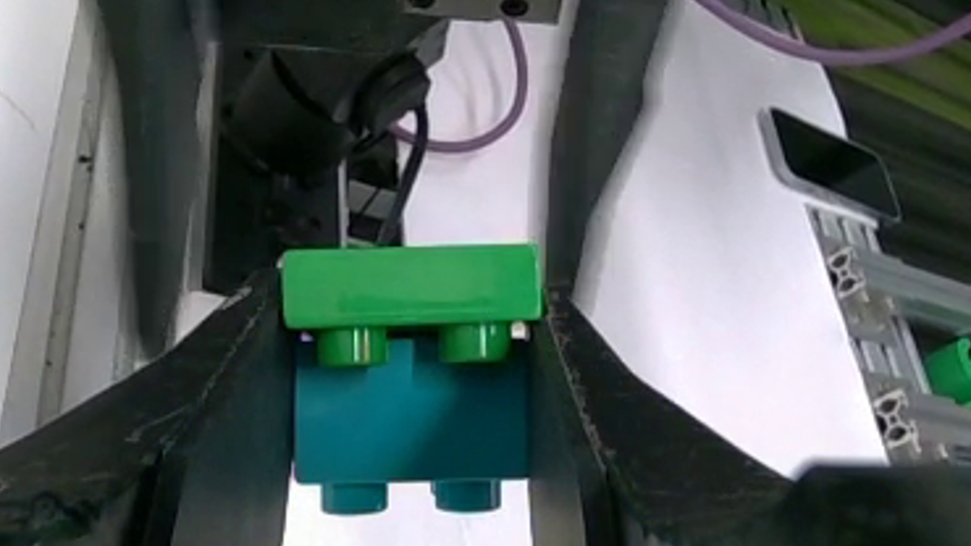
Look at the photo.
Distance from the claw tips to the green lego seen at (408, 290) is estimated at 2.4 centimeters.
